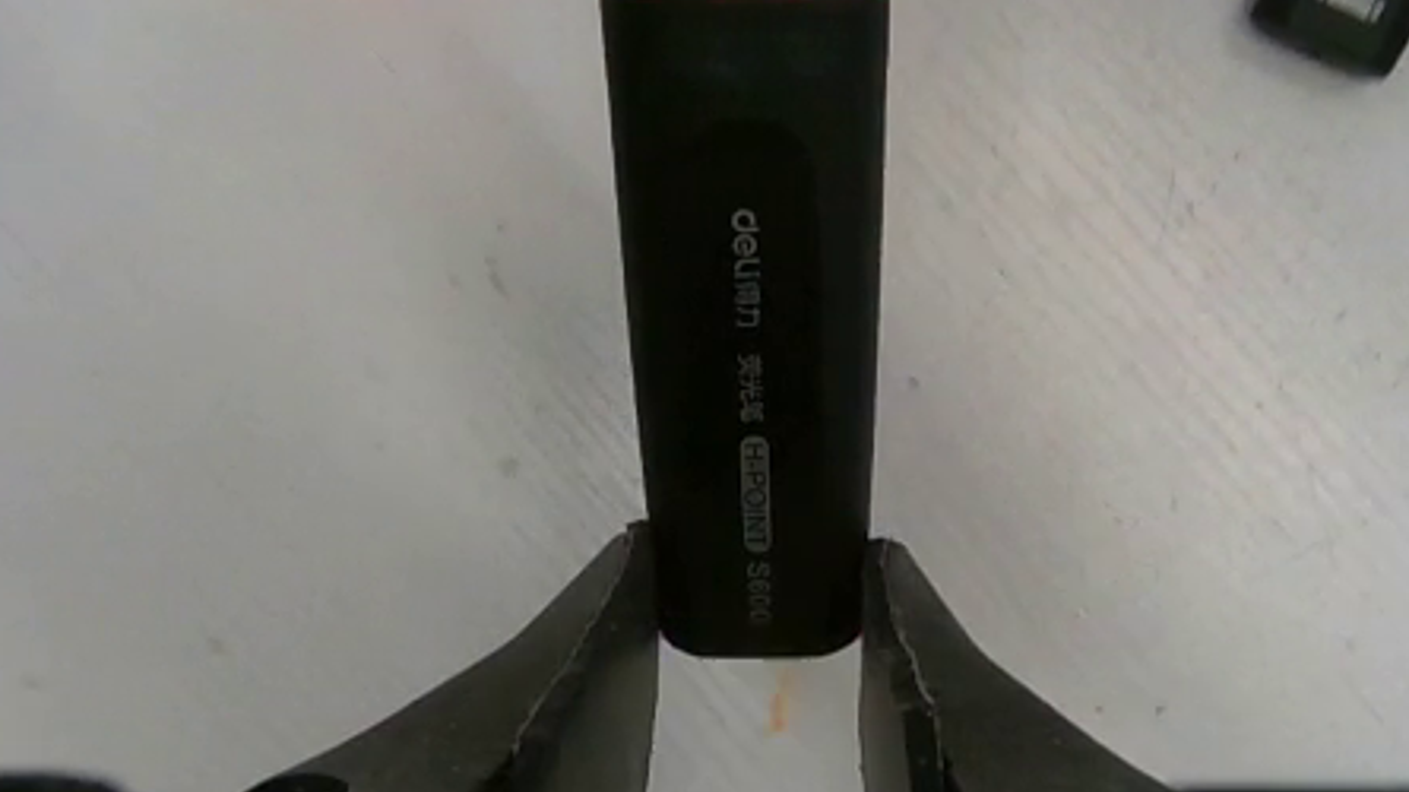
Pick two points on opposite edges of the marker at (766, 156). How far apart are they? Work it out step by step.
True size: about 2.5 cm
Opposite edges: (615, 156), (881, 156)
Apparent size = 881 - 615 = 266 px
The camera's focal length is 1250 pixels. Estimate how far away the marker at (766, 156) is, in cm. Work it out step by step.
Depth = focal length * true size / apparent size = 1250 * 2.5 / 266 = 11.7 cm
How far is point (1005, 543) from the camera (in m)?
0.213
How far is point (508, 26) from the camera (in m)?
0.210
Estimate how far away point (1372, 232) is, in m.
0.203
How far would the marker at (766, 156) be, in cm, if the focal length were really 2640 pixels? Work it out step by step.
Depth = focal length * true size / apparent size = 2640 * 2.5 / 266 = 24.8 cm
